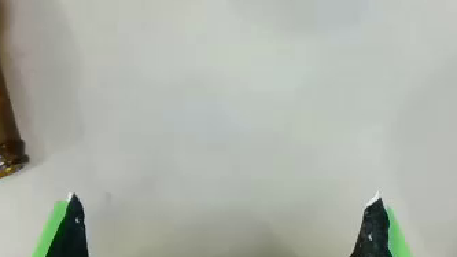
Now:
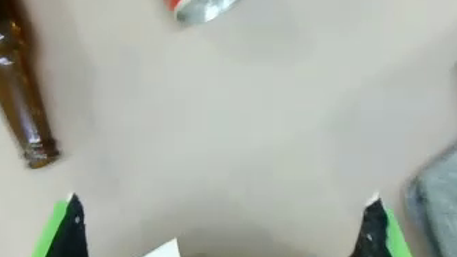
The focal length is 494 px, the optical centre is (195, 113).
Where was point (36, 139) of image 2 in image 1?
out of view
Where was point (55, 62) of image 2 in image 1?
[24, 35]
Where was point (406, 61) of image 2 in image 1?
out of view
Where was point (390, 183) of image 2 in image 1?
out of view
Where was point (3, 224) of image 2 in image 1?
out of view
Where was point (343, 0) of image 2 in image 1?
out of view
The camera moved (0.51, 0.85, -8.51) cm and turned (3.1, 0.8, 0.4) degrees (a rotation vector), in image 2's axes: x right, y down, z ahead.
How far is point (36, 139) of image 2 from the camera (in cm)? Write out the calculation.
Match in image 1: out of view, so can't triangulate
Estimated depth ≈ 30.4 cm
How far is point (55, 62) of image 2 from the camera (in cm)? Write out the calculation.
Match in image 1: (24, 35)
Lens distortion: too large to triangulate
Estimated depth ≈ 31.9 cm
